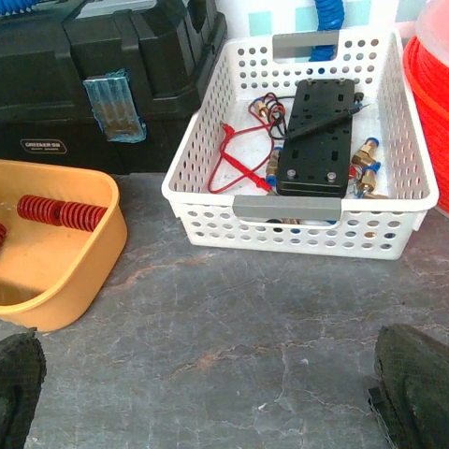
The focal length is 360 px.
How far must you still advance to be level with the tray @ (77, 272) (inches)? Round it. 7 inches
What forward advance puts the fingertips level with the springs @ (60, 211) (inches)? Round it. 12 inches
sideways move needed to align with the tray @ (77, 272) (inches)? Round it. Left 4 inches
Looking at this frame, should the TCP go left to align with the springs @ (60, 211)? Yes
